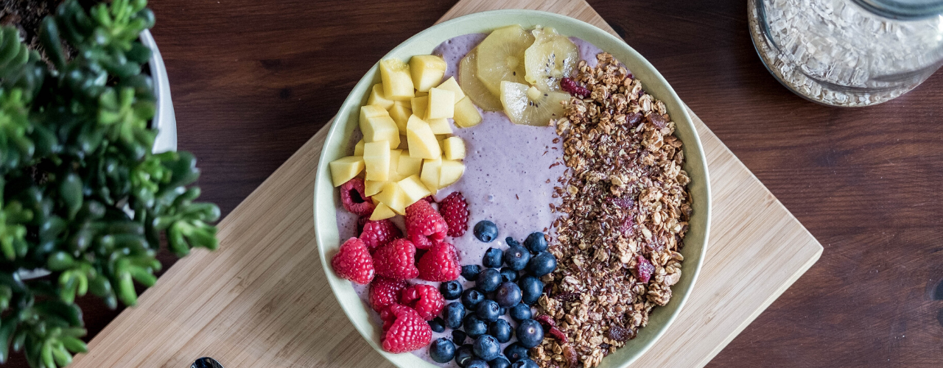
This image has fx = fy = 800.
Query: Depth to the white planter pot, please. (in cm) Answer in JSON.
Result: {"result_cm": 33.1}
